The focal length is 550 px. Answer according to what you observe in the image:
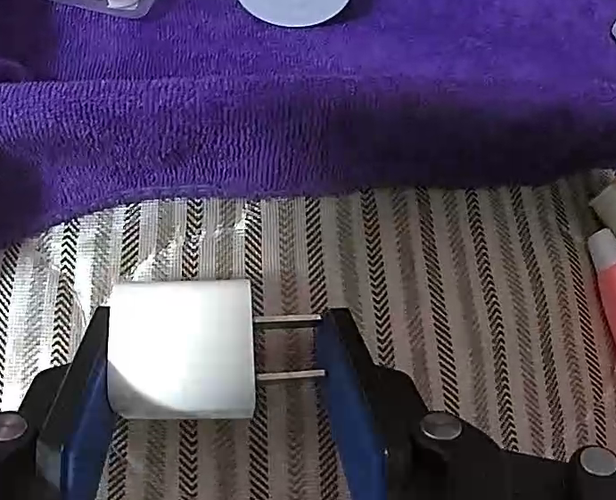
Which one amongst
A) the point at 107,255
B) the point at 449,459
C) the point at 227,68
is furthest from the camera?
the point at 227,68

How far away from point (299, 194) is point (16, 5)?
10.1 cm

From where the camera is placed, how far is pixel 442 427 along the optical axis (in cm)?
8.5

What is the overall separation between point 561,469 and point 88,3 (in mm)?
172

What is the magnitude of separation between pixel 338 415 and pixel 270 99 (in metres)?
0.066

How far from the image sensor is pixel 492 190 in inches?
6.19

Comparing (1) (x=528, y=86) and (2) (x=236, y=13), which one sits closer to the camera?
(1) (x=528, y=86)

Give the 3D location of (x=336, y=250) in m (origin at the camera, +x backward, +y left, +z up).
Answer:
(-0.142, -0.007, 0.000)

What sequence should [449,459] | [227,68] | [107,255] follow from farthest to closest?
[227,68], [107,255], [449,459]

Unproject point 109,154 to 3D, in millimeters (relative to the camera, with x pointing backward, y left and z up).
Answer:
(-115, 44, 21)

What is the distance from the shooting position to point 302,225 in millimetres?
143

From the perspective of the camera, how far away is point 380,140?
0.409 ft

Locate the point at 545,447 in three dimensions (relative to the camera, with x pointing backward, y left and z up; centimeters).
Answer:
(-13.0, -6.4, -5.3)

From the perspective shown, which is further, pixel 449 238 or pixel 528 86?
pixel 449 238

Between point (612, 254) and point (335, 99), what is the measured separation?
3.81 inches

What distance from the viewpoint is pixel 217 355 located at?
0.331 feet

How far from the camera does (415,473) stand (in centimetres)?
8.1

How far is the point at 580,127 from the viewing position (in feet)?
0.437

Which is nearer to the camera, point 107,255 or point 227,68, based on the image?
point 107,255

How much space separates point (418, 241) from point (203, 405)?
7.5 centimetres

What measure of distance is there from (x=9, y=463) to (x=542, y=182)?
0.506 ft

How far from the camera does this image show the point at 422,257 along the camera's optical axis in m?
0.145

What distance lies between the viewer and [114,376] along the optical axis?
0.318 feet
